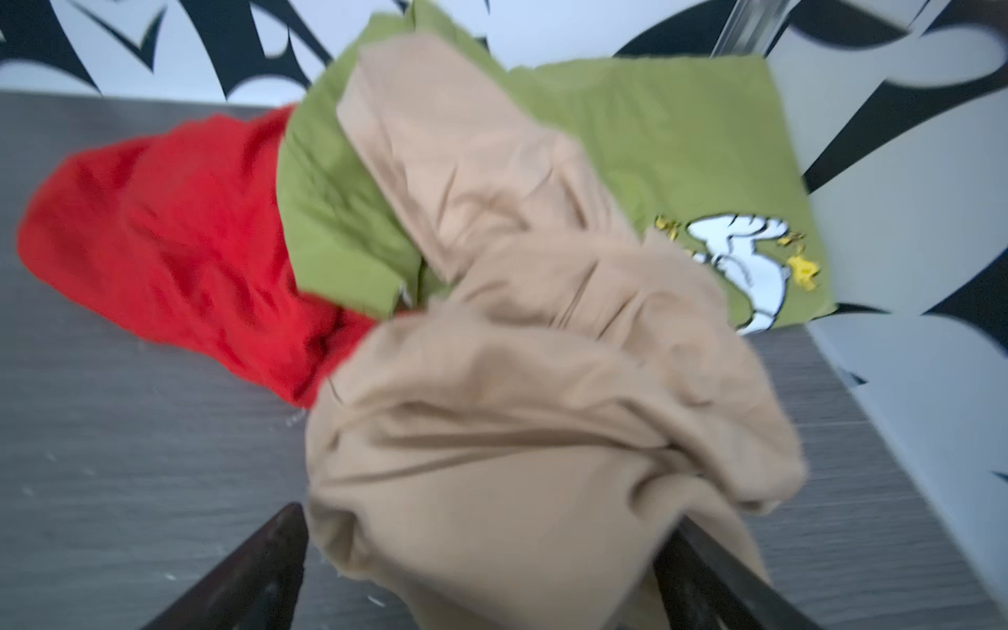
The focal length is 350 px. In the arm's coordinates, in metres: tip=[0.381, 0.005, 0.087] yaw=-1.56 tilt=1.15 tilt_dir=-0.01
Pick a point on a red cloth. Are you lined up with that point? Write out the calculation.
Red cloth: at (152, 234)
Where the gripper would land if it went straight down: (469, 559)
Gap right in the image ~ -0.194 m
Gap up in the image ~ 0.150 m
Image right, in the arm's axes = (cos(yaw), sin(yaw)) = (cos(-1.56), sin(-1.56)) = (0.011, -1.000)
Image up, in the arm's axes = (-sin(yaw), cos(yaw)) = (1.000, 0.011)
Move = gap right * image right + gap up * image up = -0.194 * (0.011, -1.000) + 0.150 * (1.000, 0.011) = (0.148, 0.196) m
Goal = tip + move = (0.381, 0.005) + (0.148, 0.196) = (0.529, 0.201) m
Length of the move = sqrt(0.148**2 + 0.196**2) = 0.246 m
Lined up (within 0.02 m)? 0.246 >= 0.02, so no
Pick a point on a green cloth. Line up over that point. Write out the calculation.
Green cloth: at (680, 129)
Where the gripper would land if it went straight down: (469, 559)
Gap right in the image ~ 0.176 m
Gap up in the image ~ 0.289 m
Image right, in the arm's axes = (cos(yaw), sin(yaw)) = (cos(-1.56), sin(-1.56)) = (0.011, -1.000)
Image up, in the arm's axes = (-sin(yaw), cos(yaw)) = (1.000, 0.011)
Move = gap right * image right + gap up * image up = 0.176 * (0.011, -1.000) + 0.289 * (1.000, 0.011) = (0.291, -0.173) m
Goal = tip + move = (0.381, 0.005) + (0.291, -0.173) = (0.672, -0.168) m
Length of the move = sqrt(0.291**2 + (-0.173)**2) = 0.339 m
Already lined up (within 0.02 m)? 0.339 >= 0.02, so no
